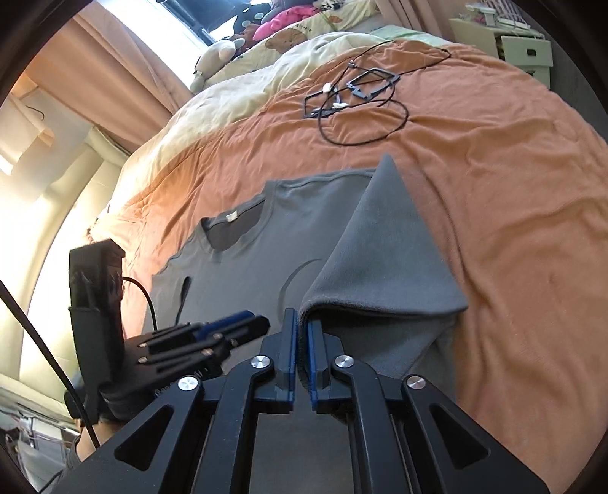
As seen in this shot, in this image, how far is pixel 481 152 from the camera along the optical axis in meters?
0.216

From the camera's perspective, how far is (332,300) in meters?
0.123

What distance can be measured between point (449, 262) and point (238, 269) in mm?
271

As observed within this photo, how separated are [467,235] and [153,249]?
2.492ft

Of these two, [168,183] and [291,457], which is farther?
[168,183]

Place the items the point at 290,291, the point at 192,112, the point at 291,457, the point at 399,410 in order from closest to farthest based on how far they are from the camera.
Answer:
the point at 399,410, the point at 291,457, the point at 290,291, the point at 192,112

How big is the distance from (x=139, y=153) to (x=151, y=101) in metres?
0.350

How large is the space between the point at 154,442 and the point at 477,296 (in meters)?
0.221

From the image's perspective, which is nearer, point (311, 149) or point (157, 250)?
point (311, 149)

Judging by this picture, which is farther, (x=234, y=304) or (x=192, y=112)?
(x=192, y=112)

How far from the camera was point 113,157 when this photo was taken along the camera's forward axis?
1.225 m

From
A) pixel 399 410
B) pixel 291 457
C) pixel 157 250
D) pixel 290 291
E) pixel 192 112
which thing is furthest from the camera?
pixel 192 112

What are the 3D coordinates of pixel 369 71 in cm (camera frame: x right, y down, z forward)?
(14.3, -38.8, 42.0)

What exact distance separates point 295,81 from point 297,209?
1.561ft

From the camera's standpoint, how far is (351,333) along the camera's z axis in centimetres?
14.8

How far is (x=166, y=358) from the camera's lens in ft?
0.424

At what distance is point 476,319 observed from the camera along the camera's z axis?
0.498 ft

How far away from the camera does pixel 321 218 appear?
0.296 m

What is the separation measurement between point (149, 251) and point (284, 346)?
0.747 meters

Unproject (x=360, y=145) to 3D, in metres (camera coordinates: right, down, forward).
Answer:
(0.085, -0.154, 0.339)

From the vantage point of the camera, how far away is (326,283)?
0.133 meters

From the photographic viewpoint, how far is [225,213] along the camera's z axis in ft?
1.470

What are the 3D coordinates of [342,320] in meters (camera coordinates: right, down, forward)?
(0.024, 0.046, 0.147)
